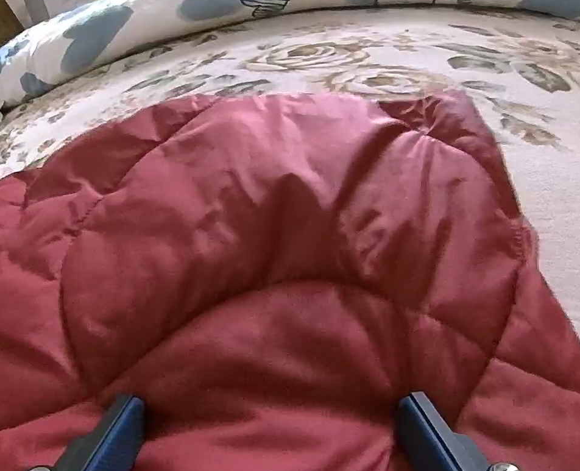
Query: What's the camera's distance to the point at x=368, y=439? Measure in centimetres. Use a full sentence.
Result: The point at x=368, y=439 has a depth from the camera of 9.3 centimetres.
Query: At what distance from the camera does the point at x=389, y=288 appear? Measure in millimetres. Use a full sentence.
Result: The point at x=389, y=288 is at a depth of 115 millimetres.
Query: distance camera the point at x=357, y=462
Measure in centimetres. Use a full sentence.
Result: The camera sees the point at x=357, y=462 at a depth of 8.8 centimetres.
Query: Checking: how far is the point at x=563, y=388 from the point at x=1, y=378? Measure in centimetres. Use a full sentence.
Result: A string stretched from the point at x=563, y=388 to the point at x=1, y=378 would measure 18.7 centimetres.
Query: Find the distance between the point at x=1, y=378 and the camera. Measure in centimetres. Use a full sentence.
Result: In this image, the depth of the point at x=1, y=378 is roughly 9.7 centimetres.
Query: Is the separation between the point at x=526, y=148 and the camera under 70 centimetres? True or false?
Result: True.
